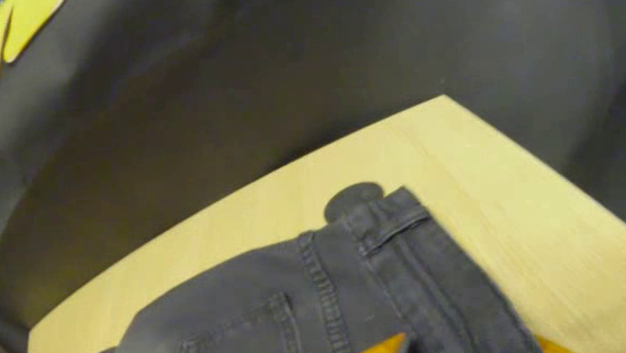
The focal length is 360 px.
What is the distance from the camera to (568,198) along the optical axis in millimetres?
169

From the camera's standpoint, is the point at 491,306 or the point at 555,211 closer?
the point at 491,306

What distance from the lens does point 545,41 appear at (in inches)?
12.56

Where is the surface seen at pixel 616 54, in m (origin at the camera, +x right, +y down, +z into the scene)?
(0.344, -0.186, 0.291)

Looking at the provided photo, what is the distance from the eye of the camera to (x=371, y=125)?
396 mm

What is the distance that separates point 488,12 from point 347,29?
0.160m

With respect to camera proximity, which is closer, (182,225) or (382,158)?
(382,158)

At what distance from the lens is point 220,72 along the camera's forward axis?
1.175ft

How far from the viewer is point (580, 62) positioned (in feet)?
1.018

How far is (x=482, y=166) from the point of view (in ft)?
0.775

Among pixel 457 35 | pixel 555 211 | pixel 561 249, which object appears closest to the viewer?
pixel 561 249

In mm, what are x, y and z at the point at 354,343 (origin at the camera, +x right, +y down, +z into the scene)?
(14, 95, 163)

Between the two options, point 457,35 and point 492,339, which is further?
point 457,35

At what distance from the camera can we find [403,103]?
0.400m

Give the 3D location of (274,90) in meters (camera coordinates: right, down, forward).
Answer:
(-0.048, -0.103, 0.380)

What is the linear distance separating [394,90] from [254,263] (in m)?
0.265

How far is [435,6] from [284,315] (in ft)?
1.189

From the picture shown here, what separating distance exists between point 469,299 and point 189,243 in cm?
32.0

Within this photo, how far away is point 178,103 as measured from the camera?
0.368 metres

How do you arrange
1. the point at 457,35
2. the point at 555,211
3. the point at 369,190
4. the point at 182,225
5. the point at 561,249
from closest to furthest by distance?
the point at 561,249 < the point at 555,211 < the point at 369,190 < the point at 457,35 < the point at 182,225

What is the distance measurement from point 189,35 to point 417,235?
1.029 feet

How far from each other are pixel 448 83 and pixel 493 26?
9.4 centimetres

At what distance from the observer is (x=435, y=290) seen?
15.9 cm
